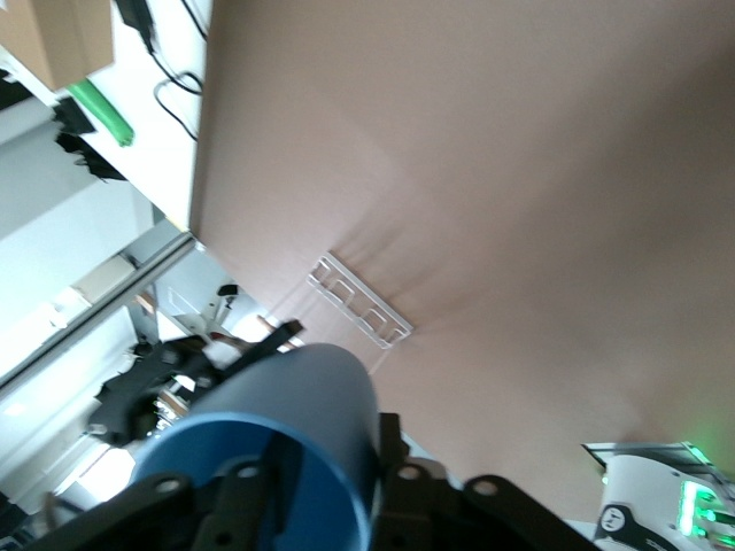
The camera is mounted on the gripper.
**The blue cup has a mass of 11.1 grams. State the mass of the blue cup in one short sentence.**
The blue cup has a mass of 11.1 grams.

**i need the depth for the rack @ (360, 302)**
946 mm

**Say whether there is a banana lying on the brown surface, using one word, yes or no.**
No

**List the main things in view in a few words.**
Blue cup, black gripper, white rack, cardboard box, cables, robot part with green lights

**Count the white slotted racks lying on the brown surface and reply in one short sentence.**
There is one white slotted rack on the brown surface.

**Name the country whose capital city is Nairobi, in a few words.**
Kenya, in East Africa

